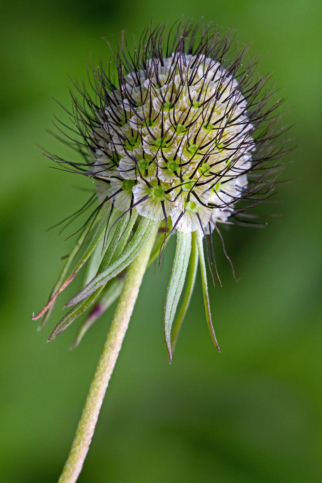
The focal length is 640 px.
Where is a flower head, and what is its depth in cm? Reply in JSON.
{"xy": [170, 160], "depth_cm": 6.3}
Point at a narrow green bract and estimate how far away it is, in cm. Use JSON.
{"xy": [175, 284], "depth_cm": 6.1}
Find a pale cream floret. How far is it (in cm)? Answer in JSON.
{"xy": [150, 203], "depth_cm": 6.3}
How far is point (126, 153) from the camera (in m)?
0.06
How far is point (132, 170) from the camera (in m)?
0.06
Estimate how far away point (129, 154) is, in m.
0.06
